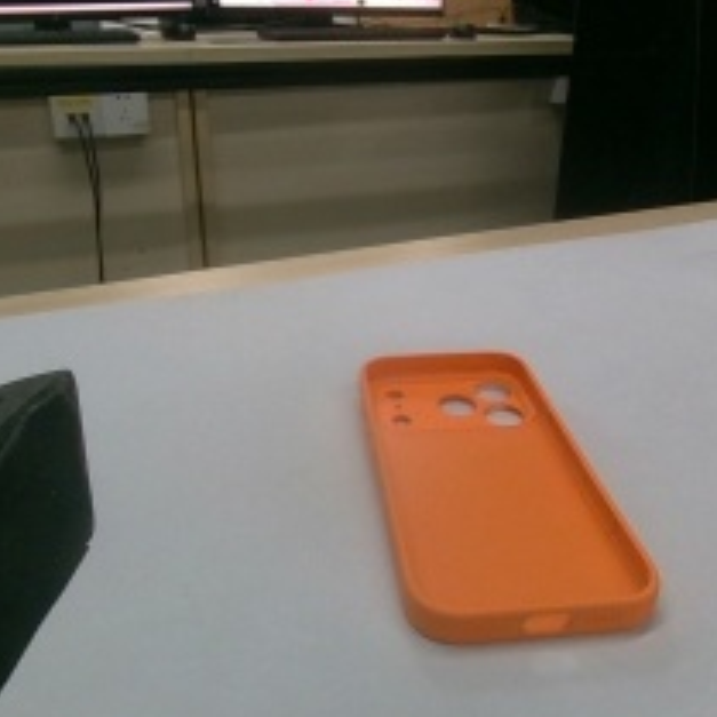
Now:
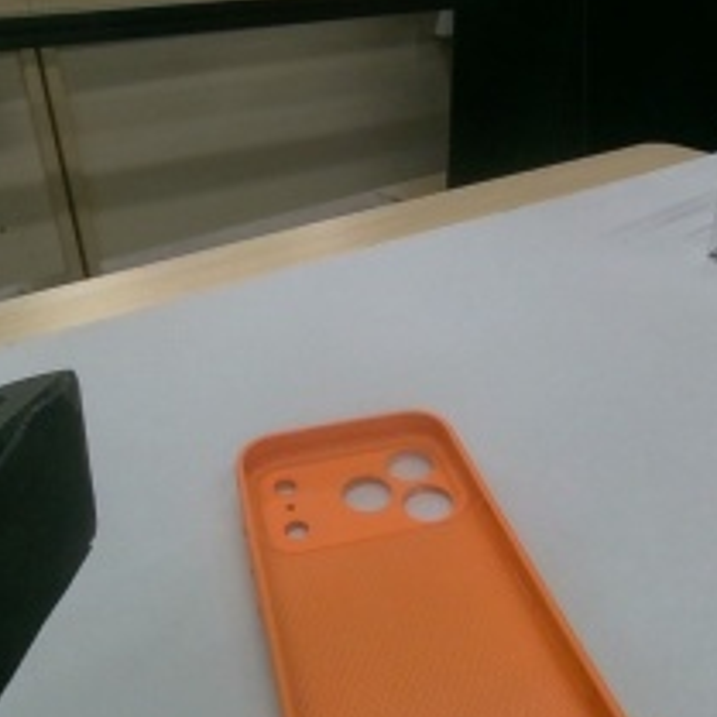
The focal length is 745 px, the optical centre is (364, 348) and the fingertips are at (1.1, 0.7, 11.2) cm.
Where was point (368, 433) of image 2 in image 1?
[462, 366]
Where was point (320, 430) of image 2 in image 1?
[425, 357]
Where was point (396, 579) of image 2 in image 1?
[475, 455]
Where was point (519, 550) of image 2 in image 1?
[572, 444]
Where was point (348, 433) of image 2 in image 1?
[446, 364]
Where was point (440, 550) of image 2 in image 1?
[511, 443]
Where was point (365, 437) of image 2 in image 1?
[459, 369]
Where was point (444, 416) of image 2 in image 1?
[523, 358]
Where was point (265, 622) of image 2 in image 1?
[377, 462]
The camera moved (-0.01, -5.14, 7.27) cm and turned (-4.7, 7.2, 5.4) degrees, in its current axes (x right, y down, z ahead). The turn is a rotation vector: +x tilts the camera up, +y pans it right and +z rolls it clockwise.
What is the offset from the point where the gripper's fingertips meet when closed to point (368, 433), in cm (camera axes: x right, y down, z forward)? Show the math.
In image 1: (462, 366)
Lens distortion: small
Corrected for the turn = (462, 366) rotated by (4.7, -7.2, -5.4) degrees = (366, 300)
Disparity in y = 300 − 433 = -133 px
Pixels from centre = 300 − 348 = -48 px
Depth = (focal length × move down − pixels from centre × move ahead) / disparity = (745 × (-5.14) − (-48) × 7.27) / (-133) = (-3829.3 − (-348.96)) / (-133) = -3480.34 / (-133) = 26.2 cm
Right of the camera = (x − centre x) × depth / focal length = (368 − 364) × 26.2 / 745 = 0.1 cm
Down from the camera = (y − centre y) × depth / focal length = (433 − 348) × 26.2 / 745 = 3.0 cm
Offset = (right, down, depth) − fingertips = (0.1, 3.0, 26.2) − (1.1, 0.7, 11.2) = (-1.0, 2.3, 15.0) cm
Between the fingers? no
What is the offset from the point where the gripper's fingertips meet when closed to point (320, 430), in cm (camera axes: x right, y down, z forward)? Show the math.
In image 1: (425, 357)
Lens distortion: small
Corrected for the turn = (425, 357) rotated by (4.7, -7.2, -5.4) degrees = (329, 294)
Disparity in y = 294 − 430 = -136 px
Pixels from centre = 294 − 348 = -54 px
Depth = (focal length × move down − pixels from centre × move ahead) / disparity = (745 × (-5.14) − (-54) × 7.27) / (-136) = (-3829.3 − (-392.58)) / (-136) = -3436.72 / (-136) = 25.3 cm
Right of the camera = (x − centre x) × depth / focal length = (320 − 364) × 25.3 / 745 = -1.5 cm
Down from the camera = (y − centre y) × depth / focal length = (430 − 348) × 25.3 / 745 = 2.8 cm
Offset = (right, down, depth) − fingertips = (-1.5, 2.8, 25.3) − (1.1, 0.7, 11.2) = (-2.6, 2.1, 14.1) cm
Between the fingers? no
